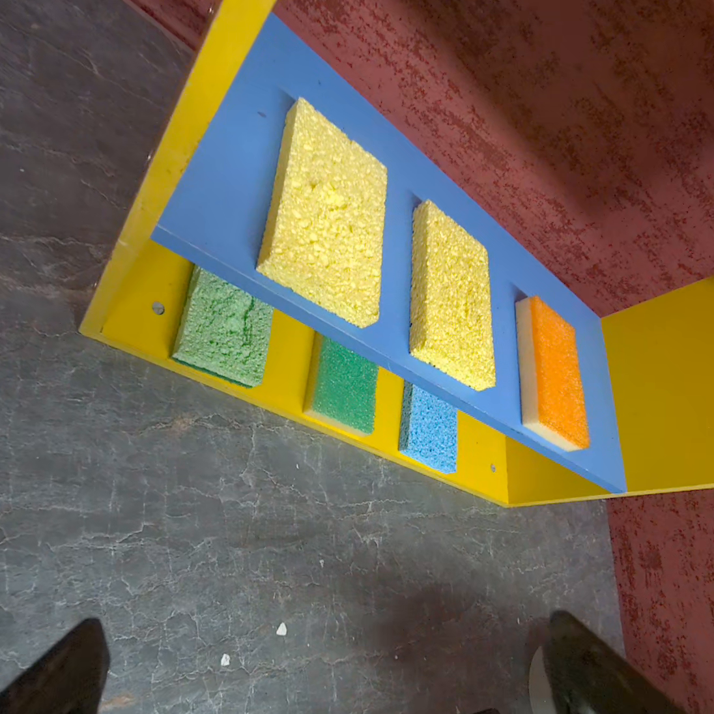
Nudging the green sponge at [224, 329] sideways with fingers on its left side in the camera's view: toward the gripper or away from the gripper? toward the gripper
If the picture loses rows of pixels from its top, does the yellow sponge at [328, 202] outlast the orange-faced sponge at [554, 411]? no
After img = np.fliplr(img), which side of the green sponge at [224, 329] is the orange-faced sponge at [554, 411] on, left or right? left
Of the orange-faced sponge at [554, 411] or the blue sponge at [428, 416], which one would someone be wrong to call the one on the right in this photo? the blue sponge
Of the gripper's left or right sides in the wrist camera view, which one lacks the blue sponge at [428, 416]? left
Towing the yellow sponge at [328, 202] and the blue sponge at [428, 416] away from the lens together, is the yellow sponge at [328, 202] the trailing one? yes
